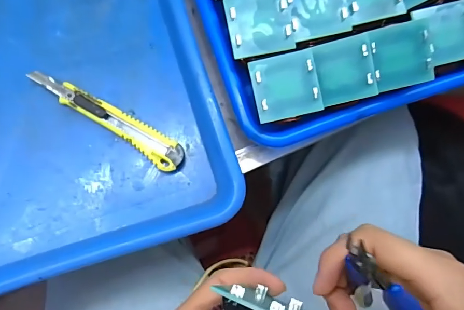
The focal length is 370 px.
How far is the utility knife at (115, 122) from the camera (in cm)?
30.3
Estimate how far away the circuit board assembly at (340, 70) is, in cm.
27.1
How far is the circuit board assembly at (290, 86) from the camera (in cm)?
26.9
